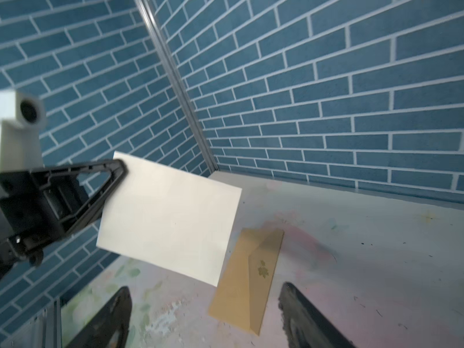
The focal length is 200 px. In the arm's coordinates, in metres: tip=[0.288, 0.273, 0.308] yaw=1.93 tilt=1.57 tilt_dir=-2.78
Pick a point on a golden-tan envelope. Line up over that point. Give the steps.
Golden-tan envelope: at (248, 280)
Going straight down, the gripper lands: below the image
Offset right in the image: about -0.015 m
Offset up in the image: about 0.215 m
Image right, in the arm's axes = (cos(yaw), sin(yaw)) = (cos(1.93), sin(1.93)) = (-0.352, 0.936)
Image up, in the arm's axes = (-sin(yaw), cos(yaw)) = (-0.936, -0.352)
Move = offset right * image right + offset up * image up = -0.015 * (-0.352, 0.936) + 0.215 * (-0.936, -0.352) = (-0.196, -0.090) m
Target = tip + move = (0.288, 0.273) + (-0.196, -0.090) = (0.092, 0.183) m
Length of the move = sqrt((-0.196)^2 + (-0.090)^2) = 0.216 m
Lined up before the move (within 0.02 m)? 0.216 >= 0.02, so no
